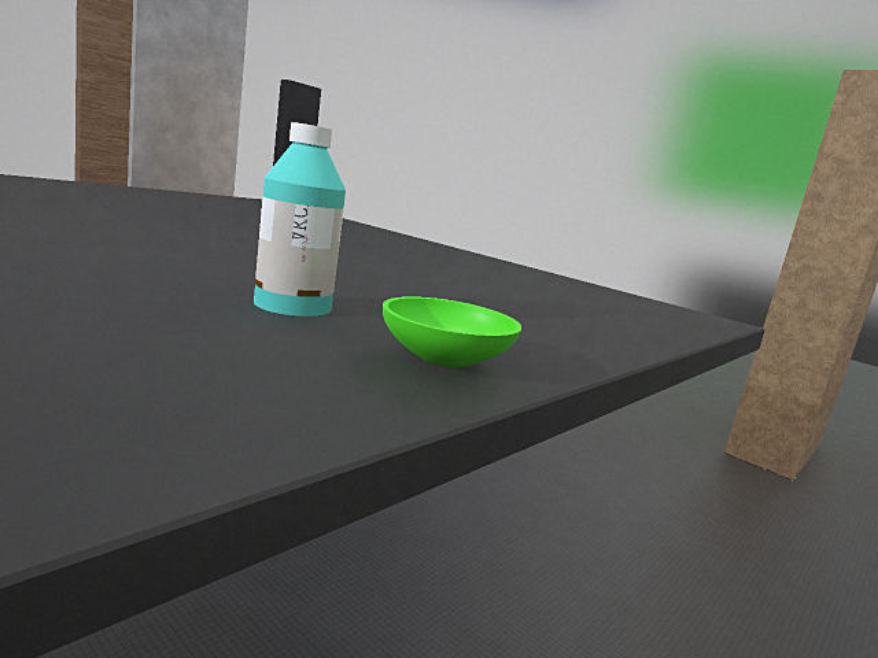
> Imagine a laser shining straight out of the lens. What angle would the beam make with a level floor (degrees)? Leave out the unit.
14
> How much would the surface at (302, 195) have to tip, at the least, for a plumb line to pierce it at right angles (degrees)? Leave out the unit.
90
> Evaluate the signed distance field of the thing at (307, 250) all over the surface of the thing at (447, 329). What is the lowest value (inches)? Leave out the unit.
2.7
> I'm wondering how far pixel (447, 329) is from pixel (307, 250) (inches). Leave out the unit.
4.6
